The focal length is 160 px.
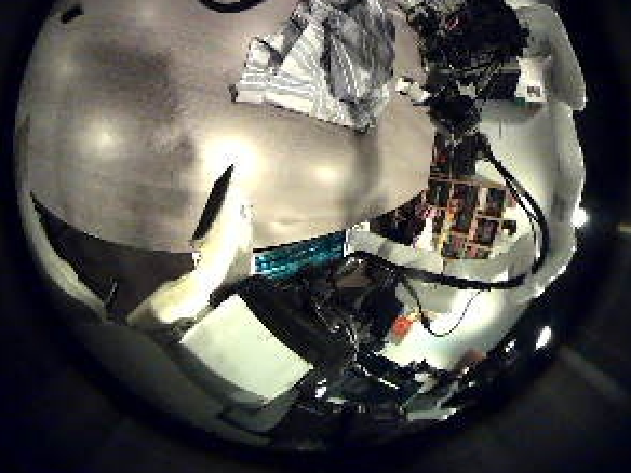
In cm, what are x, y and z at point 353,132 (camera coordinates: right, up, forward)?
(9.3, 23.0, 32.0)

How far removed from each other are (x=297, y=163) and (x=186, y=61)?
9.64 inches

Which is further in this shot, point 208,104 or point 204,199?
point 204,199

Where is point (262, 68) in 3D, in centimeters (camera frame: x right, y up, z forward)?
(-8.4, 23.6, 14.3)

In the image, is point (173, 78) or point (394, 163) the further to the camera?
point (394, 163)

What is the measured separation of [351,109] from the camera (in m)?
0.261

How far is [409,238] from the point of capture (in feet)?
5.916

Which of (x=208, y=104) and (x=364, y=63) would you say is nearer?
(x=208, y=104)

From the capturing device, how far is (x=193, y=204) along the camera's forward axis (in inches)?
8.00

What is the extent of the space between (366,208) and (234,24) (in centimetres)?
52.6

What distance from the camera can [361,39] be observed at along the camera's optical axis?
0.423 feet

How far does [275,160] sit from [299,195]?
0.085 meters

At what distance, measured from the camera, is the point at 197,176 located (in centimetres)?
18.7

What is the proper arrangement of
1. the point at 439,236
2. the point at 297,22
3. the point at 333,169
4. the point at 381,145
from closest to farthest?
the point at 297,22
the point at 333,169
the point at 381,145
the point at 439,236

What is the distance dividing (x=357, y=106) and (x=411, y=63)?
55.3 cm

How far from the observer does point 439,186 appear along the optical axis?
190.1 centimetres

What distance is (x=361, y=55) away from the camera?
153 millimetres

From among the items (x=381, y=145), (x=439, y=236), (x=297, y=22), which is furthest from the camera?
(x=439, y=236)

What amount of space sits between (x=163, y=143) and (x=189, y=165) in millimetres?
47

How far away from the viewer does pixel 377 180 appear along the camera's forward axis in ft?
1.495

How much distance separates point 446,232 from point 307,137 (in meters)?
2.484

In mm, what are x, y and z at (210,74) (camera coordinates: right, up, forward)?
(-149, 194, 116)

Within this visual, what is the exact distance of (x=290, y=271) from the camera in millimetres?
531
